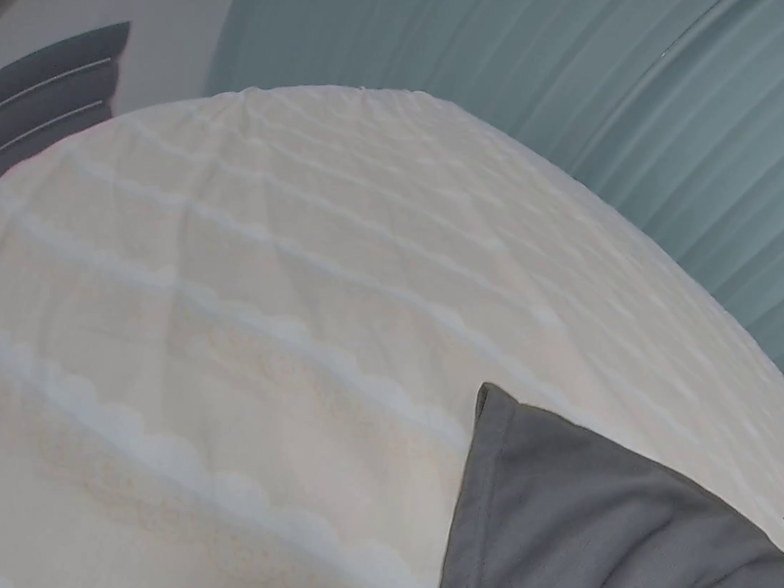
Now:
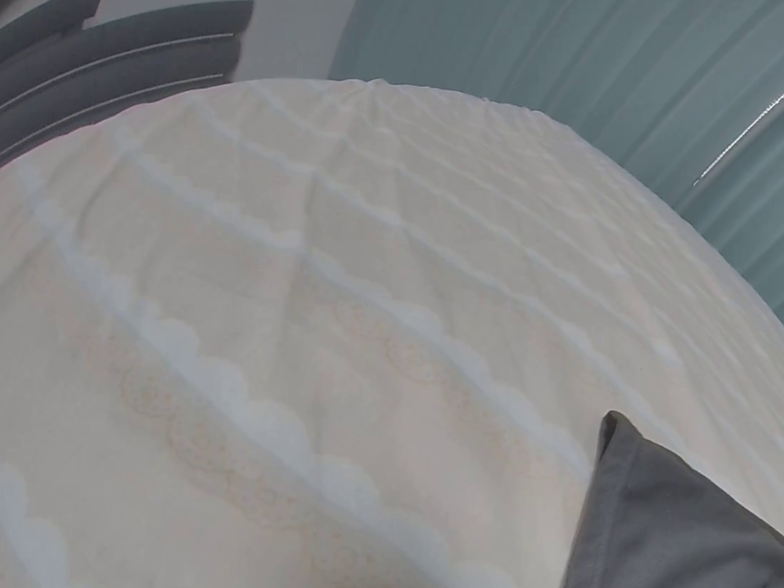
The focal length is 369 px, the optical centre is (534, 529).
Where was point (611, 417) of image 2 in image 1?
[484, 388]
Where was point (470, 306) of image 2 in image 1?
[339, 307]
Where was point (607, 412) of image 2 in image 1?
[481, 384]
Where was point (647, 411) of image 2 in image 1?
[527, 377]
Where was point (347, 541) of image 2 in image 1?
[244, 542]
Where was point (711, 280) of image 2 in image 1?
[604, 238]
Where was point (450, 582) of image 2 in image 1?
[340, 562]
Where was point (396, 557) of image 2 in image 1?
[289, 549]
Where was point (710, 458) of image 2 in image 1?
[597, 411]
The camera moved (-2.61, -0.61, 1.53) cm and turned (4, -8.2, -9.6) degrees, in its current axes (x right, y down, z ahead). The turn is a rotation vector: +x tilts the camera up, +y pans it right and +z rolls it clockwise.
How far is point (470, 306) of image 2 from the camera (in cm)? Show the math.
Match in image 1: (339, 307)
Lens distortion: too large to triangulate
Depth by eye ≈ 16.7 cm
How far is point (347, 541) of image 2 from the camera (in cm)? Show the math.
Match in image 1: (244, 542)
Lens distortion: too large to triangulate
Depth by eye ≈ 10.2 cm
